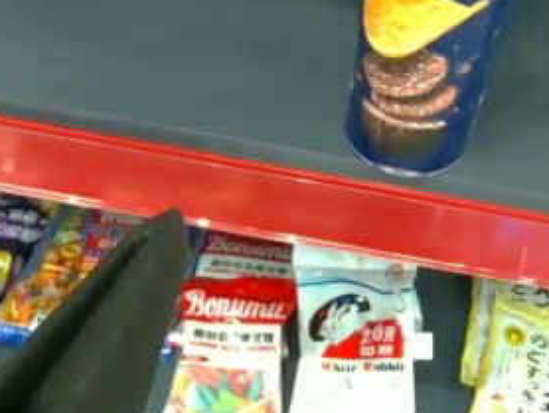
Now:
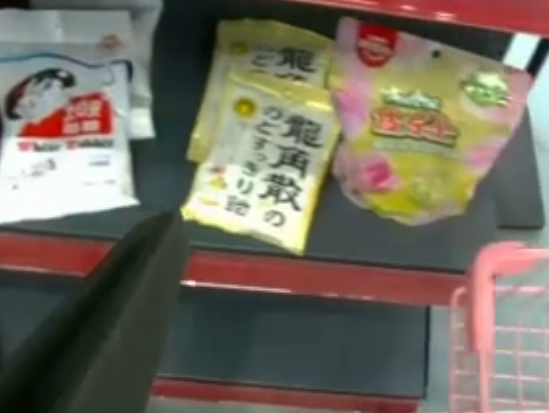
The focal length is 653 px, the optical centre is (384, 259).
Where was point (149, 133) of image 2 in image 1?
[428, 356]
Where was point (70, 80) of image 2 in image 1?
[365, 305]
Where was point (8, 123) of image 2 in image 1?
[310, 343]
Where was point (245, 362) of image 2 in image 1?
out of view
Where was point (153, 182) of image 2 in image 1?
[429, 404]
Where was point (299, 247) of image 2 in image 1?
out of view
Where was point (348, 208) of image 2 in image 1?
out of view
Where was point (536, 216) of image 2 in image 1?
out of view
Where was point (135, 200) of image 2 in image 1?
out of view
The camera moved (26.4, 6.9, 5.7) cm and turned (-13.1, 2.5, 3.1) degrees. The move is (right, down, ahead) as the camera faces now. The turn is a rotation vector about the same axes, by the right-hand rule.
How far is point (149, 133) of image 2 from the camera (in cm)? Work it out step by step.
Match in image 1: (428, 356)
Lens distortion: small
Corrected for the turn = (428, 356) rotated by (13.1, -2.5, -3.1) degrees = (400, 204)
Shift in x = 400 - 149 = 251 px
Pixels from centre = 400 - 384 = 16 px
Depth = (focal length · move right - pixels from centre · move ahead) / shift = (653 · 26.4 - 16 · 5.7) / 251 = (17239.2 - 91.2) / 251 = 17148 / 251 = 68.3 cm
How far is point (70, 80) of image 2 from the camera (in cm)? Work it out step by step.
Match in image 1: (365, 305)
Lens distortion: small
Corrected for the turn = (365, 305) rotated by (13.1, -2.5, -3.1) degrees = (334, 157)
Shift in x = 334 - 70 = 264 px
Pixels from centre = 334 - 384 = -50 px
Depth = (focal length · move right - pixels from centre · move ahead) / shift = (653 · 26.4 - (-50) · 5.7) / 264 = (17239.2 - (-285)) / 264 = 17524.2 / 264 = 66.4 cm
